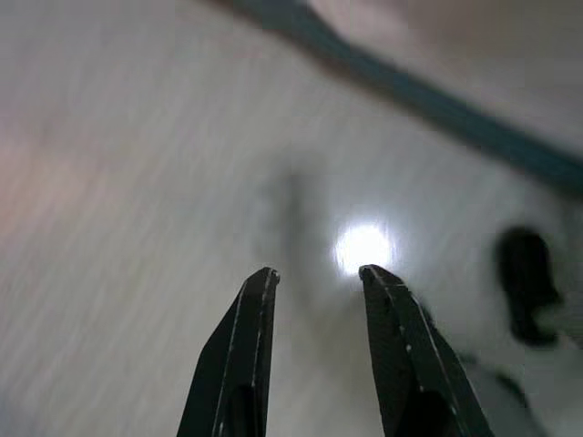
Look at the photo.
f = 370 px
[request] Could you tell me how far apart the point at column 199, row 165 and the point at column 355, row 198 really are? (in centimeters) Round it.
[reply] 27
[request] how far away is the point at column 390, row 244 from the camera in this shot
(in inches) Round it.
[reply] 23
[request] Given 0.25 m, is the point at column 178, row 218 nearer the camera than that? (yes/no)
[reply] no
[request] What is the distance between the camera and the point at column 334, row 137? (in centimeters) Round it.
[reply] 60
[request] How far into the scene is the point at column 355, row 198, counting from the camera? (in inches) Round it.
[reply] 24
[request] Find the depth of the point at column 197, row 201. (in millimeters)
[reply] 619
